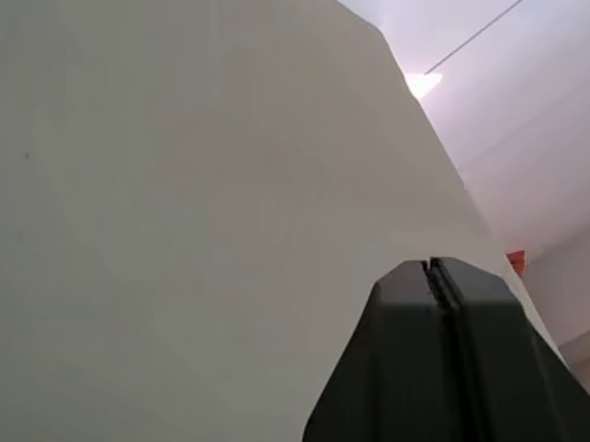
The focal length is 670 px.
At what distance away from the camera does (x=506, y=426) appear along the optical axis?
5.9 cm

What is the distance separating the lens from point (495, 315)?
0.071m

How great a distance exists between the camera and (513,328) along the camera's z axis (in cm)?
6.9

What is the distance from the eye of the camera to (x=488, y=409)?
61 millimetres

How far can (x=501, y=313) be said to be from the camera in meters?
0.071

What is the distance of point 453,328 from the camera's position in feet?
0.236

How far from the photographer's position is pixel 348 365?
0.236 ft
